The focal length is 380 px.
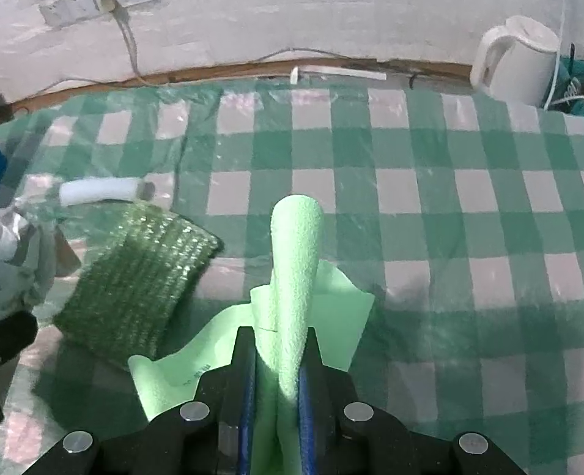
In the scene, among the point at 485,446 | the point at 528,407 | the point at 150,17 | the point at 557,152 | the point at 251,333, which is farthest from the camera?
the point at 150,17

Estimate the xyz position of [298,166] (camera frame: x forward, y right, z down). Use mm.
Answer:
(272, 5, -51)

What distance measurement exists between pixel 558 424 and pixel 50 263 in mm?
300

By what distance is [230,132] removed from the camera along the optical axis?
287 millimetres

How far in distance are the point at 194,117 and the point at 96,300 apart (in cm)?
16.4

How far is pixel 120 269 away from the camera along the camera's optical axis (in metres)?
0.236

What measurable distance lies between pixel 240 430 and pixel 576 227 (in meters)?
0.279

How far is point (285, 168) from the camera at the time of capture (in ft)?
0.895

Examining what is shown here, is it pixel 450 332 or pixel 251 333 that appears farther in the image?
pixel 450 332

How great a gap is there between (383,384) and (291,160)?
167mm

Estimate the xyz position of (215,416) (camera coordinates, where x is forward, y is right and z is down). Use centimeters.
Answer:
(7.6, -1.7, 3.9)

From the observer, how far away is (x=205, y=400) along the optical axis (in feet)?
0.272

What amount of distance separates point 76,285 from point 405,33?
0.840m

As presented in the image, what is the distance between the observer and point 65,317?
222mm

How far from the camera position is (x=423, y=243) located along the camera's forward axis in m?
0.241

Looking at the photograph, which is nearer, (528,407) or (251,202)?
(528,407)

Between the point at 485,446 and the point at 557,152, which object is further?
the point at 557,152

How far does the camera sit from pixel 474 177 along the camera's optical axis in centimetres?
25.6

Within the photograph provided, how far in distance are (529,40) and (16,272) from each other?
0.791 m

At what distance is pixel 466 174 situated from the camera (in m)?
0.258

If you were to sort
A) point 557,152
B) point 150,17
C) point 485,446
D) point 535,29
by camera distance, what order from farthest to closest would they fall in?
1. point 150,17
2. point 535,29
3. point 557,152
4. point 485,446

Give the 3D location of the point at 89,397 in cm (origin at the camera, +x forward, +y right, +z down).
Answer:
(19.9, -12.7, 10.1)

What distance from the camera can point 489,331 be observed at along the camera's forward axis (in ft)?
0.680
